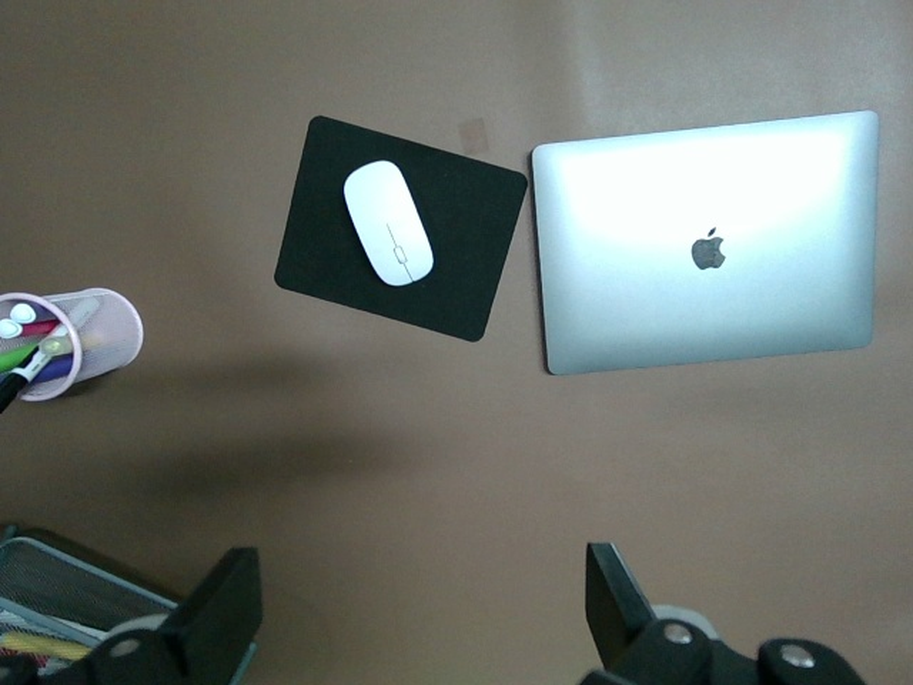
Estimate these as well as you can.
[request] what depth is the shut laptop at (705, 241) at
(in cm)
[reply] 50.0
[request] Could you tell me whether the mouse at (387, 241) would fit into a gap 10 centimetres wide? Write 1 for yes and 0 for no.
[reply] 1
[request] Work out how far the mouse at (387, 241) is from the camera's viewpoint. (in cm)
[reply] 49.4
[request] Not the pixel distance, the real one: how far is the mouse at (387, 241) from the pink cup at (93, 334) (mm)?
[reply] 266
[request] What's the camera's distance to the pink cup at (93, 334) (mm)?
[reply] 474
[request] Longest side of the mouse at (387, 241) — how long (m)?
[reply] 0.111
